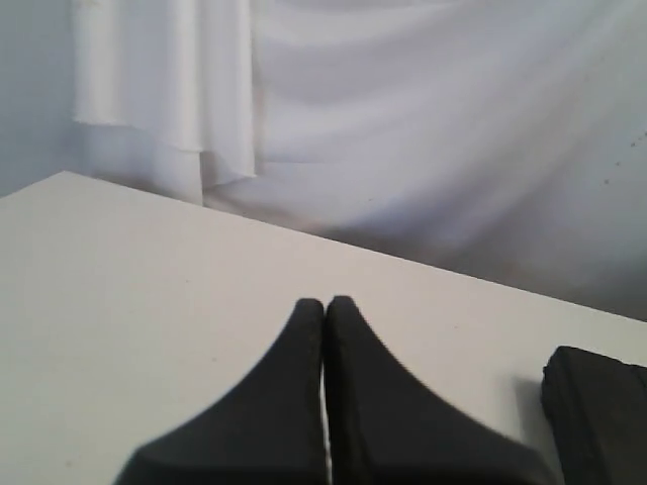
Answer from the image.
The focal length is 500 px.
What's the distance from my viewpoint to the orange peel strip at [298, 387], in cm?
I don't see the orange peel strip anywhere in the frame.
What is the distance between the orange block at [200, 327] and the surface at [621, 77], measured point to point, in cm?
There isn't an orange block in this view.
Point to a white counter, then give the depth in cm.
[151, 304], 53.5 cm
